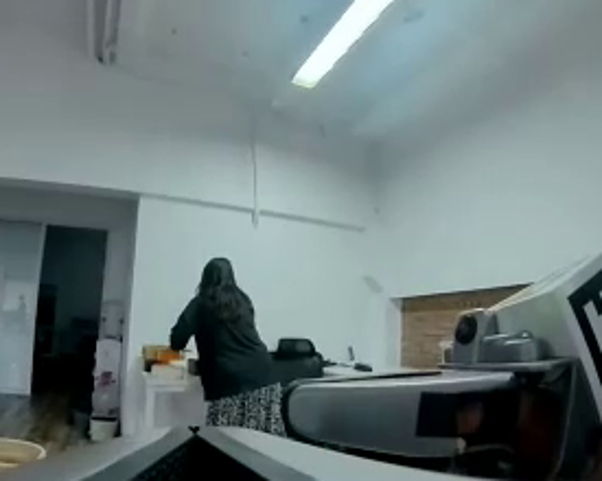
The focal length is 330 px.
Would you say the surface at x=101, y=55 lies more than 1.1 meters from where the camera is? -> yes
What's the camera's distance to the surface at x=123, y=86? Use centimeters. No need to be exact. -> approximately 257 centimeters
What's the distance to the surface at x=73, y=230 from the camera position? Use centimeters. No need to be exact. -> approximately 391 centimeters
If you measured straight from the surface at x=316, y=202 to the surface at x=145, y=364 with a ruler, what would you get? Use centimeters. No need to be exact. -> approximately 221 centimeters
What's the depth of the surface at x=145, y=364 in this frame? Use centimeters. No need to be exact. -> approximately 210 centimeters
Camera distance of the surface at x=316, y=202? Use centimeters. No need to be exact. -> approximately 340 centimeters
